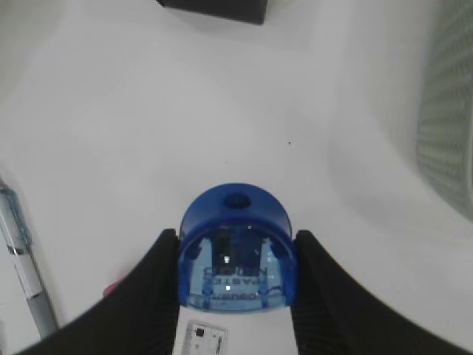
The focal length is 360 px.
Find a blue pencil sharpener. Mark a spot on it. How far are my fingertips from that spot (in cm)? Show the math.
Where the fingertips would meet: pixel (234, 239), depth ~ 12.1 cm
Blue pencil sharpener: pixel (239, 260), depth ~ 10.1 cm
Forward = object depth - fingertip depth = 10.1 - 12.1 = -2.0 cm
Right of the fingertips ~ 0.1 cm
Down from the fingertips ~ 0.2 cm
Total distance = sqrt(forward**2 + right**2 + down**2) = sqrt((-2.0)**2 + 0.1**2 + 0.2**2) = 2.0 cm
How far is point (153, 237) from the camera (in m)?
0.263
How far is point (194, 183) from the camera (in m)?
0.256
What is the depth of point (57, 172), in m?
0.267
